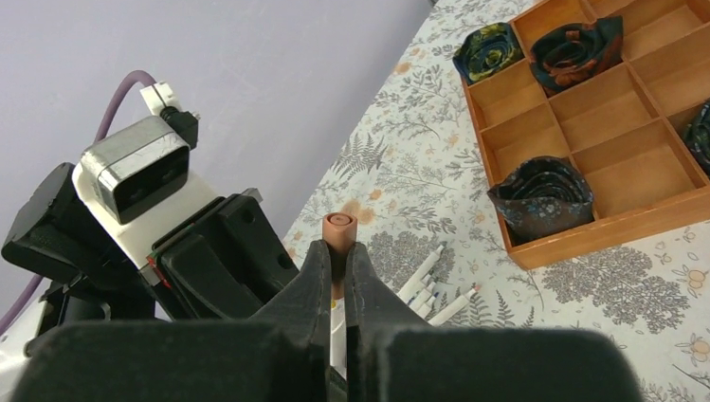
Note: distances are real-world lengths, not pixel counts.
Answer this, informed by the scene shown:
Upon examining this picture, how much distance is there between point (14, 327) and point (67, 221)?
0.148m

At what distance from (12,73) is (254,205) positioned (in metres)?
0.499

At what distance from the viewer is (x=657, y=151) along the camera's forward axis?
42.2 centimetres

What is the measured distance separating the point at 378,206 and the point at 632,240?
13.26 inches

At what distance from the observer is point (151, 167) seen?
184 mm

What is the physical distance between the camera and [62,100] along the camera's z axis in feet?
1.783

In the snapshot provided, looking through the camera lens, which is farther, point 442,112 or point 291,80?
point 291,80

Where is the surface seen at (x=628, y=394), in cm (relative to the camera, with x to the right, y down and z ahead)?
(2.1, 1.5, 3.2)

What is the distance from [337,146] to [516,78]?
1.256 ft

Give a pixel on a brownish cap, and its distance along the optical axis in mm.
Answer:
(339, 228), 133 mm

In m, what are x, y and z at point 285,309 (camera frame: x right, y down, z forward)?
(-0.014, 0.023, 0.085)

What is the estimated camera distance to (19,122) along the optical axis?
1.717 ft

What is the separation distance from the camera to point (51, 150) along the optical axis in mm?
553

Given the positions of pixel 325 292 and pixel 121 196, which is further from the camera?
pixel 121 196

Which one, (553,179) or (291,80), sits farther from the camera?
(291,80)

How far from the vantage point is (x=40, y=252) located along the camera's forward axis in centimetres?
24.8

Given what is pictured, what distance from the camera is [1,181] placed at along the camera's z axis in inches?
20.86

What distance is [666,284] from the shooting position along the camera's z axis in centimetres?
36.9
